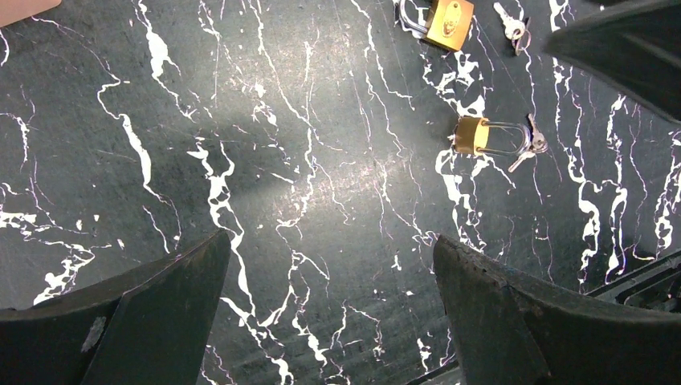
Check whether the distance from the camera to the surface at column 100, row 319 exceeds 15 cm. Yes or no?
No
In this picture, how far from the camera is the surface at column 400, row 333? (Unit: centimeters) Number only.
32.8
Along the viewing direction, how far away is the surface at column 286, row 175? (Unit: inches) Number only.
10.5
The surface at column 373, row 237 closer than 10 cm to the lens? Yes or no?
No
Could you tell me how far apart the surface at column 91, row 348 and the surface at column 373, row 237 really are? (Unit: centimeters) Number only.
24.6
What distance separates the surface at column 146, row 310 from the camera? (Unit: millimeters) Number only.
84
